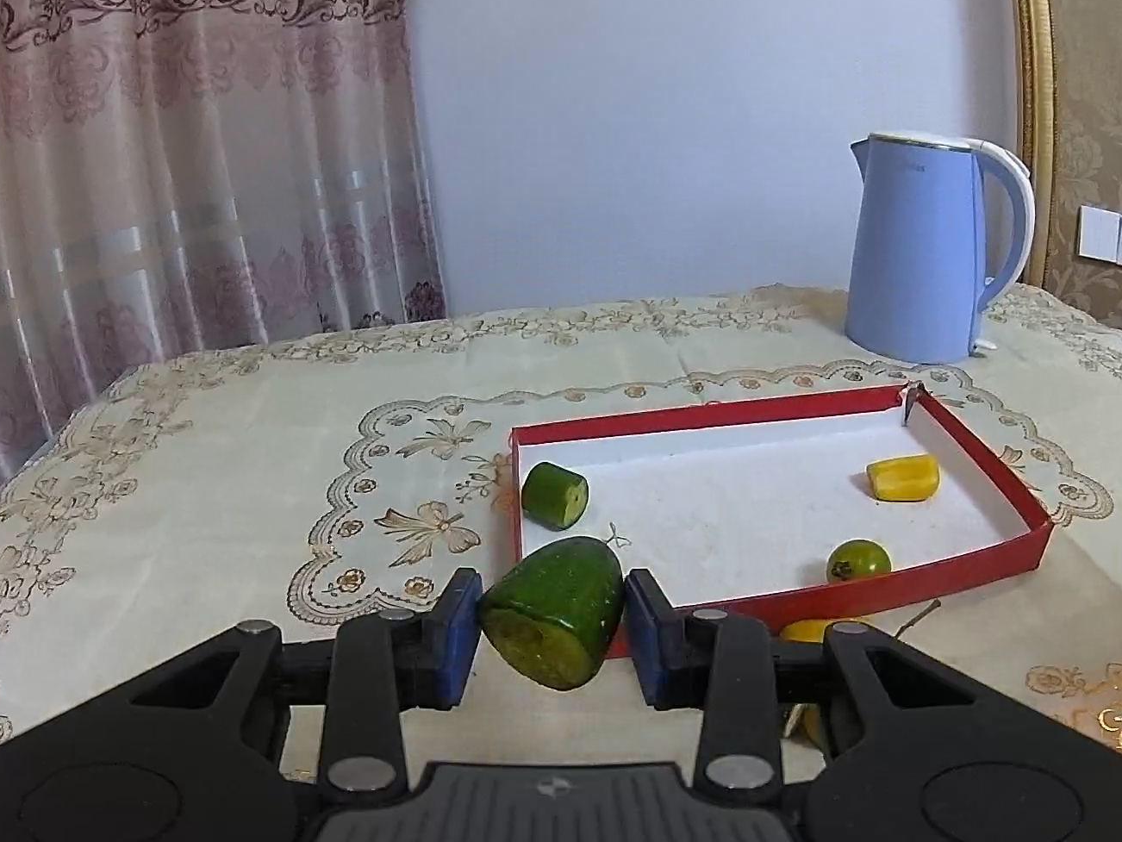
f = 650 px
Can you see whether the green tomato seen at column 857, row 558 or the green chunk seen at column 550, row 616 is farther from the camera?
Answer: The green tomato is the farther one.
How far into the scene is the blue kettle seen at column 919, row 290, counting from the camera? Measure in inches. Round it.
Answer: Roughly 22 in from the viewpoint.
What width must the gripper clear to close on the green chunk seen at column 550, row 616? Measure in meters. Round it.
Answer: It measures about 0.03 m.
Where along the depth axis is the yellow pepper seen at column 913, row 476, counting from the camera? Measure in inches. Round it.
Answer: 15 in or so.
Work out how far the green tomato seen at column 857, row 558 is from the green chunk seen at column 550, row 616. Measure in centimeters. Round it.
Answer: 24 cm or so.
